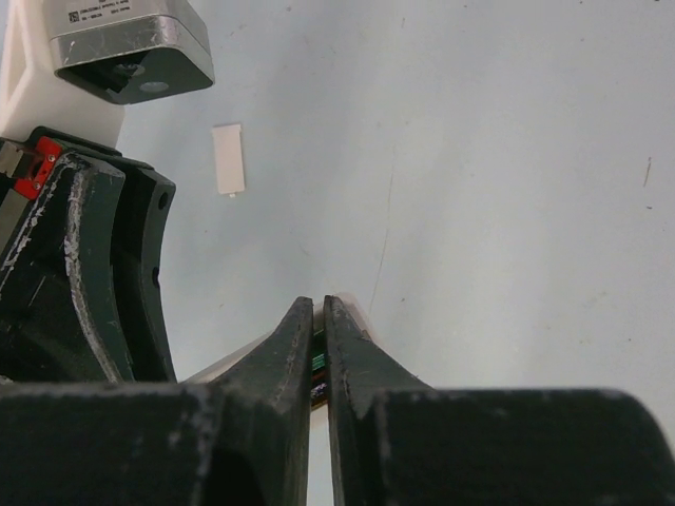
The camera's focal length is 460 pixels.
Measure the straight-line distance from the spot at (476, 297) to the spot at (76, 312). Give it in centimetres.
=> ~30.6 cm.
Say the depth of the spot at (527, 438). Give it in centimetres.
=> ~3.3 cm.
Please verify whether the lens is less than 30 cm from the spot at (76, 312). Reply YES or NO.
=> YES.
